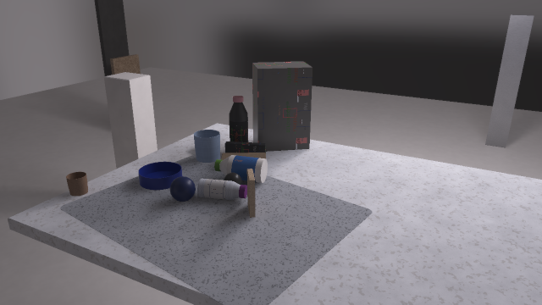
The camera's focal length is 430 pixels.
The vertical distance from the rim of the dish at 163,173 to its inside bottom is 1.0 inches.
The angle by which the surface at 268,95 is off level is 90°.
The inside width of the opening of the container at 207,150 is 2.7 inches.
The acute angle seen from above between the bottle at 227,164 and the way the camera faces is 74°.
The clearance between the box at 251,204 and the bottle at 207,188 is 0.3 inches.
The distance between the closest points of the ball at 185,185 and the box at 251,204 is 4.7 inches.
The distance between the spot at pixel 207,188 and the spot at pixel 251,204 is 5.0 inches.
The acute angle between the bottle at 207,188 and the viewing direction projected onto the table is 79°.
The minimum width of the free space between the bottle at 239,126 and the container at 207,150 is 1.6 inches.
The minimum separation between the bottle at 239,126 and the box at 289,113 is 1.0 inches.
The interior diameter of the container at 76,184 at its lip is 1.6 inches.
